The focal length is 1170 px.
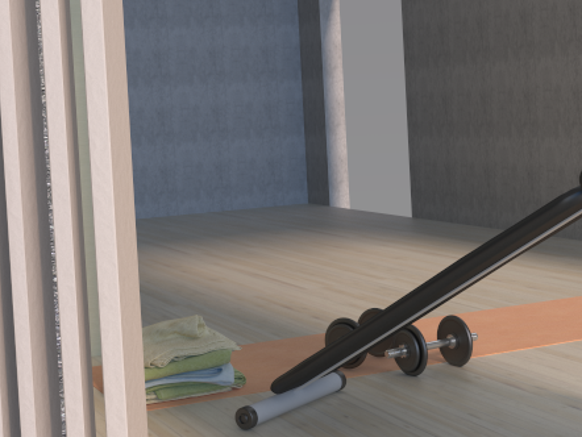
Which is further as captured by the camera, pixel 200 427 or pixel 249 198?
pixel 249 198

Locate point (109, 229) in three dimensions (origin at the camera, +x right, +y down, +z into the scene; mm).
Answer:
(-131, 8, 847)

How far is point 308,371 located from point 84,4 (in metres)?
2.54

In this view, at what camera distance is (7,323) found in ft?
2.79

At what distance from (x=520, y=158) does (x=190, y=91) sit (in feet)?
11.7

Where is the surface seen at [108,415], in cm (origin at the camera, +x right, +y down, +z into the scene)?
(-13, 14, 86)

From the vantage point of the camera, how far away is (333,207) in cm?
1006

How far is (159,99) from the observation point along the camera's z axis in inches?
393

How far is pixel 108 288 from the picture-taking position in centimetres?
85

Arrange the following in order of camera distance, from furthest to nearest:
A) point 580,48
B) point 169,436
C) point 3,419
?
point 580,48
point 169,436
point 3,419

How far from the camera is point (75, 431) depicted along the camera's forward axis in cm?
85

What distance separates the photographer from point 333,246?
7.38 meters

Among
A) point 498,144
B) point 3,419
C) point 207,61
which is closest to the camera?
point 3,419

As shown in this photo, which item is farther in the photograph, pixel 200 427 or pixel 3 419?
pixel 200 427

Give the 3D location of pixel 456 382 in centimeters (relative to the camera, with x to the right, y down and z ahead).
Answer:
(53, 52, 378)

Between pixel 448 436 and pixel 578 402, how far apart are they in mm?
500

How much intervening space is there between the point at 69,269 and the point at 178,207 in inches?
367

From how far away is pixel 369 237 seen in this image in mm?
7763

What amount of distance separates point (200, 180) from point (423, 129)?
94.1 inches

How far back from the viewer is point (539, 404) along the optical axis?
136 inches

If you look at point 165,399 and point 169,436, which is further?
point 165,399

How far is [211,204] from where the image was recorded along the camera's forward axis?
10.2m

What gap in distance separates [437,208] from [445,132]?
1.91 ft
